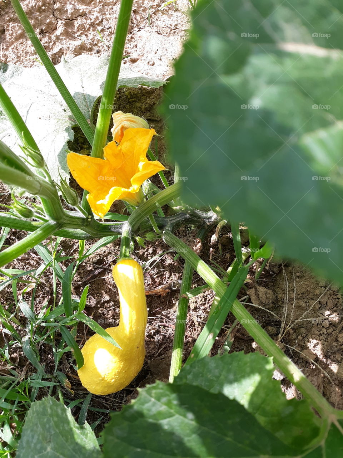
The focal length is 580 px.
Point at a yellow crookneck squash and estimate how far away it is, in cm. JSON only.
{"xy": [127, 335], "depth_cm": 66.1}
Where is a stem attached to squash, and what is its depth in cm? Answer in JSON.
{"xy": [252, 327], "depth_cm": 61.0}
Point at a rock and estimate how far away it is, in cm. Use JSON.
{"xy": [262, 297], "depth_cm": 77.1}
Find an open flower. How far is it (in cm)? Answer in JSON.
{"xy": [116, 171], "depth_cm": 63.3}
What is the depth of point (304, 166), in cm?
41.2
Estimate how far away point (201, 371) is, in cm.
55.5
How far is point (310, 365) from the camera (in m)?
0.72
